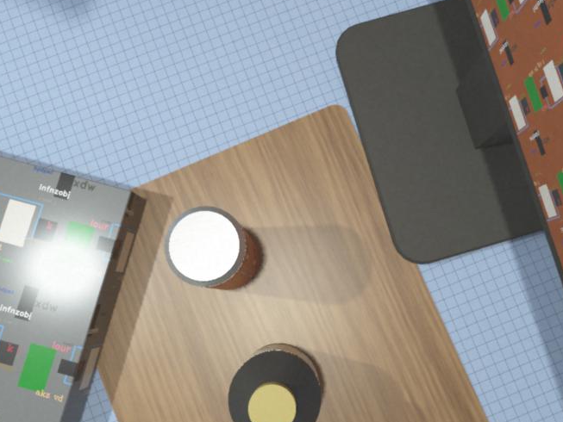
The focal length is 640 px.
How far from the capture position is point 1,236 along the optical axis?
0.506 m

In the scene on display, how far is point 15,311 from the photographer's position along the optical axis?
19.58 inches

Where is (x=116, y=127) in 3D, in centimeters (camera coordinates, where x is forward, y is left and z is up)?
(57.0, 14.4, 7.3)

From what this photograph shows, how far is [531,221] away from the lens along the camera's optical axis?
1.758ft

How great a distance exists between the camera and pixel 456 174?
1.783ft

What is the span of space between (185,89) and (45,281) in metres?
0.202

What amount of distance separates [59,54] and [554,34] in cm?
42.3

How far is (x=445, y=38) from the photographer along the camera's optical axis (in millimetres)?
560

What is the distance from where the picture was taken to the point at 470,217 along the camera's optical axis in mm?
538

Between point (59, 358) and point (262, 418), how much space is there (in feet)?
0.590

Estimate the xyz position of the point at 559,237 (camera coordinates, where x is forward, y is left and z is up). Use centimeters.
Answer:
(40.2, -17.7, -1.7)

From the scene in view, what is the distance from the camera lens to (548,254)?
543 mm

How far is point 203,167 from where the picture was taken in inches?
22.09

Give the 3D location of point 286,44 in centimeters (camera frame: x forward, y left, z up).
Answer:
(57.6, -0.5, 14.9)

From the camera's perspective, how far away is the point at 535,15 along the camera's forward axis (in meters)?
0.353
